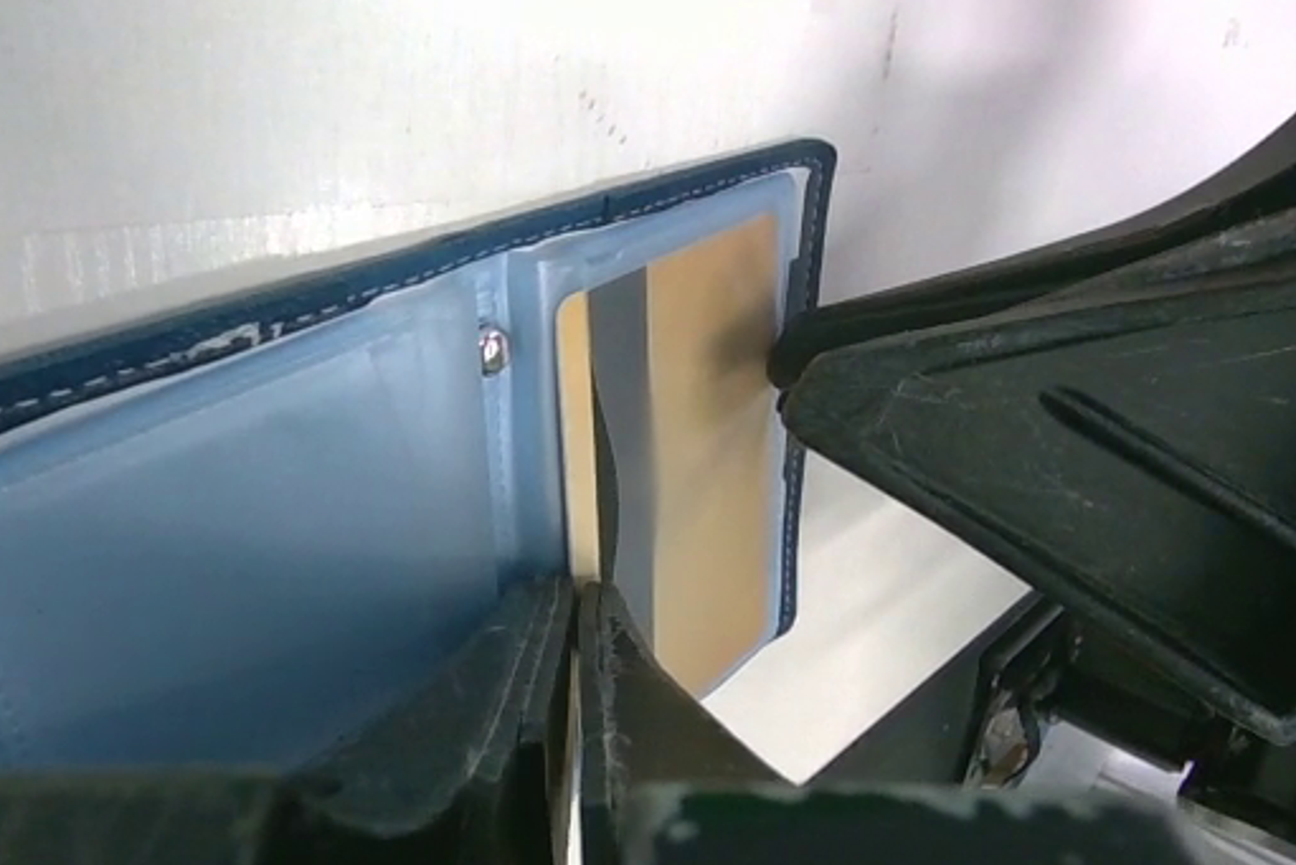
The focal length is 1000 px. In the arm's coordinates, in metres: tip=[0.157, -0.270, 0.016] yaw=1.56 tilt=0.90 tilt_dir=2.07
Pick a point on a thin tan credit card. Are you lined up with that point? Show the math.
Thin tan credit card: pixel (673, 341)
Going straight down, the gripper lands at: (569, 588)
Gap right in the image ≈ 0.024 m
Gap up in the image ≈ 0.032 m
Image right, in the arm's axes = (cos(yaw), sin(yaw)) = (cos(1.56), sin(1.56)) = (0.011, 1.000)
Image up, in the arm's axes = (-sin(yaw), cos(yaw)) = (-1.000, 0.011)
Move = gap right × image right + gap up × image up = 0.024 × (0.011, 1.000) + 0.032 × (-1.000, 0.011) = (-0.032, 0.024) m
New position = tip + move = (0.157, -0.270) + (-0.032, 0.024) = (0.125, -0.246) m
Length of the move = √((-0.032)² + 0.024²) = 0.040 m
Lined up (within 0.02 m)? 0.040 ≥ 0.02, so no
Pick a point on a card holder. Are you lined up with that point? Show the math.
Card holder: pixel (199, 536)
Going straight down, the gripper lands at: (569, 588)
Gap right in the image ≈ -0.052 m
Gap up in the image ≈ 0.031 m
Image right, in the arm's axes = (cos(yaw), sin(yaw)) = (cos(1.56), sin(1.56)) = (0.011, 1.000)
Image up, in the arm's axes = (-sin(yaw), cos(yaw)) = (-1.000, 0.011)
Move = gap right × image right + gap up × image up = -0.052 × (0.011, 1.000) + 0.031 × (-1.000, 0.011) = (-0.032, -0.052) m
New position = tip + move = (0.157, -0.270) + (-0.032, -0.052) = (0.125, -0.322) m
Length of the move = √((-0.032)² + (-0.052)²) = 0.061 m
Lined up (within 0.02 m)? 0.061 ≥ 0.02, so no
